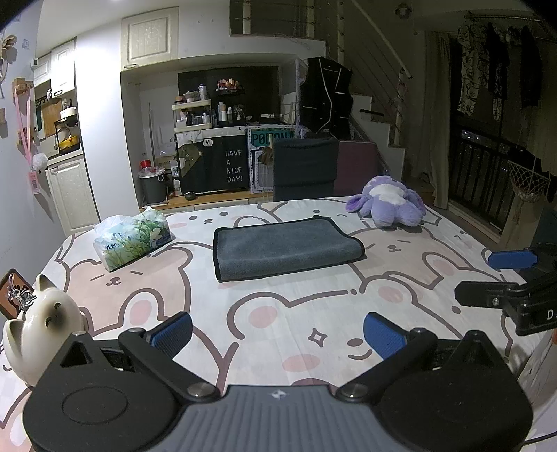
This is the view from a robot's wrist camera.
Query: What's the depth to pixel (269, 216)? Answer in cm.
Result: around 69.3 cm
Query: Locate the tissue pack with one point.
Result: (134, 238)
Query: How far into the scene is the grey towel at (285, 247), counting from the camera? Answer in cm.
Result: around 54.1 cm
